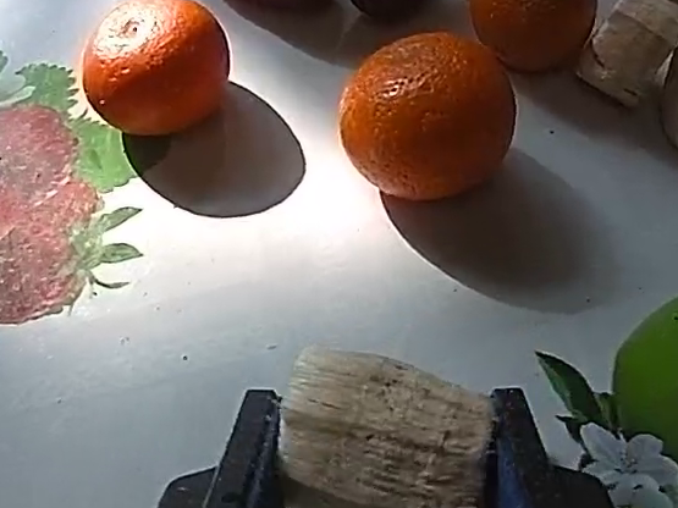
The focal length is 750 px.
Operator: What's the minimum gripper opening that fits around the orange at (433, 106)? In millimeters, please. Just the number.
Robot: 34
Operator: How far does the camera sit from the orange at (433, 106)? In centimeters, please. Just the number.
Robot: 13.8
